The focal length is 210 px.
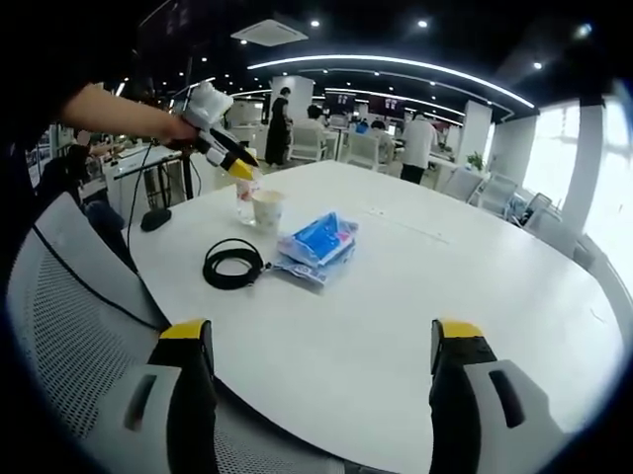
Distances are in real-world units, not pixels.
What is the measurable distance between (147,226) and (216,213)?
197mm

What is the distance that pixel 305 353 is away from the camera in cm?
23.2

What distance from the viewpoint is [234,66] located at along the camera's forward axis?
3869 mm

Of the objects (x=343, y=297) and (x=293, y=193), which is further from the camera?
(x=293, y=193)

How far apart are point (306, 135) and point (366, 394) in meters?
3.113

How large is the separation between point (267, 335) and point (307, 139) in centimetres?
301.3

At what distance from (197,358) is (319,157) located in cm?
309.5

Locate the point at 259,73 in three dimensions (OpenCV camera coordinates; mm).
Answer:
(-1722, -4546, 4476)

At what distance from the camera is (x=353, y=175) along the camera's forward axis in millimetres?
995

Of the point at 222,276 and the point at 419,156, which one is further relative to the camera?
the point at 419,156

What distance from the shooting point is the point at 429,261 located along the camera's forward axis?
437 mm

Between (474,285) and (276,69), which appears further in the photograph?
(276,69)

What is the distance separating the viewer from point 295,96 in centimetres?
491.4

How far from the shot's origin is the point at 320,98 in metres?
5.144

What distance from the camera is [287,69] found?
4.493m

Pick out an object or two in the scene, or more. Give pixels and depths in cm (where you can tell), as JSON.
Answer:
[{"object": "coiled black cable", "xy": [233, 264]}, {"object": "clear cup", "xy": [246, 200]}, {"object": "white table", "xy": [416, 297], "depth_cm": 33.3}, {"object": "paper cup", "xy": [267, 208], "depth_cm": 41.8}, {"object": "mesh chair", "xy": [68, 326]}, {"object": "blue packet", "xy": [318, 240], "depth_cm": 38.5}]

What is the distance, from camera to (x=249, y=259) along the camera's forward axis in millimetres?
366

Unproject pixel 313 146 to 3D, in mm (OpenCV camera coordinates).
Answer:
(-107, -1274, 2890)
